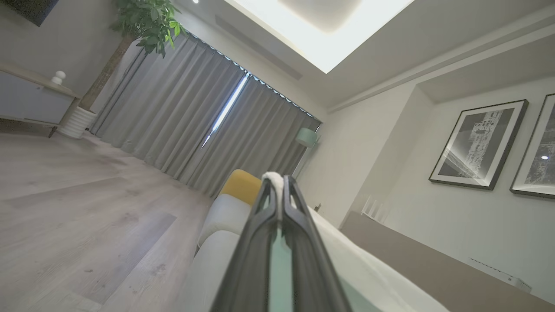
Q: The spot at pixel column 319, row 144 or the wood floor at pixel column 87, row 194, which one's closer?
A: The wood floor at pixel column 87, row 194
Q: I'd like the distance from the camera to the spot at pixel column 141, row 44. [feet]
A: 7.8 ft
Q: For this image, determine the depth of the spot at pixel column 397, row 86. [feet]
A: 6.9 ft
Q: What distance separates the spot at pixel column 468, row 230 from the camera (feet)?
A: 3.7 ft
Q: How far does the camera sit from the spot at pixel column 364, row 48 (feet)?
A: 6.9 ft
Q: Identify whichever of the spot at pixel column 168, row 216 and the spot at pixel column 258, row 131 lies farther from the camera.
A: The spot at pixel column 258, row 131
